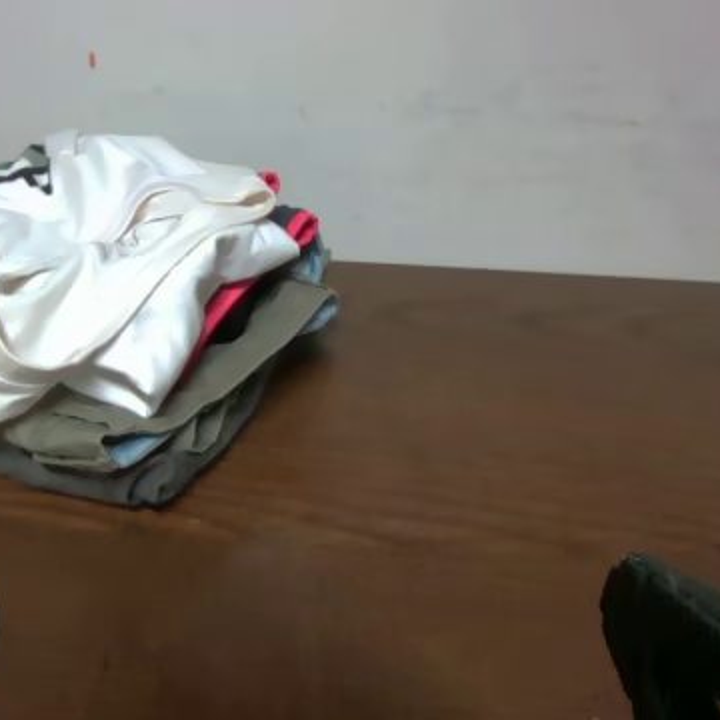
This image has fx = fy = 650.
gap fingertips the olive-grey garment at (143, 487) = 23.1 cm.
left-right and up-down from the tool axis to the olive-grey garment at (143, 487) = 7.6 cm to the left, then 12.0 cm down.
